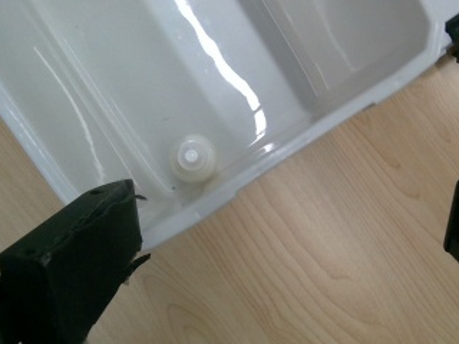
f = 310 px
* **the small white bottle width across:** 0.034 m
